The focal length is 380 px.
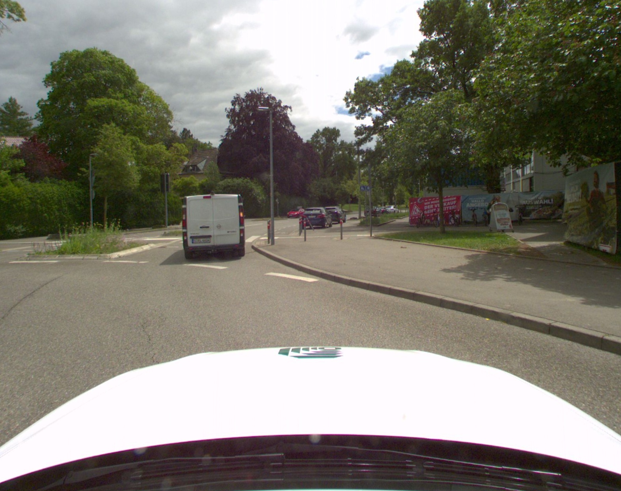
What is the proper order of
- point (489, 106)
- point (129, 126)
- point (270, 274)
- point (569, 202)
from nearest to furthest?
point (270, 274) → point (489, 106) → point (569, 202) → point (129, 126)

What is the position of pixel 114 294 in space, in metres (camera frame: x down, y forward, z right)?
(0.87, 7.09, -3.59)

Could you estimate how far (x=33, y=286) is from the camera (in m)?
8.02

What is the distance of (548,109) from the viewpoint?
855cm

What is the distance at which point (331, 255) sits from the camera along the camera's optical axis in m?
10.7

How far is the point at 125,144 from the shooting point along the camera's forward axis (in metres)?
26.6

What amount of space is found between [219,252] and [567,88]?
29.6 feet

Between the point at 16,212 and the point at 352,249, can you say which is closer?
the point at 352,249

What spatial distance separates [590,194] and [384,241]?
247 inches

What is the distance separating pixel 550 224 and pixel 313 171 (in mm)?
51235

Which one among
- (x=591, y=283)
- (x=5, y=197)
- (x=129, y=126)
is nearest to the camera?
(x=591, y=283)

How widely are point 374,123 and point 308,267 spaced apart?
2326 cm

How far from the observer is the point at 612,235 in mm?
8314

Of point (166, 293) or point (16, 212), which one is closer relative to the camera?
point (166, 293)

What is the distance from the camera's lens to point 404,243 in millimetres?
12721

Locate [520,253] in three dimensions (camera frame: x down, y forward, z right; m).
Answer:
(0.16, 9.42, 5.03)

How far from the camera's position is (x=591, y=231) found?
31.1 feet

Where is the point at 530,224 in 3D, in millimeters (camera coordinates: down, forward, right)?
(-1260, 22647, 12771)

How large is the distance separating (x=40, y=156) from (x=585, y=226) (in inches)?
1259

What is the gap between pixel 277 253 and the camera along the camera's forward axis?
11.4 m

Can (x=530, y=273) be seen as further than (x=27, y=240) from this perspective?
No

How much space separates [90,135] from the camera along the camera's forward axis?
96.2ft

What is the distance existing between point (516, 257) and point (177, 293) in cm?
736
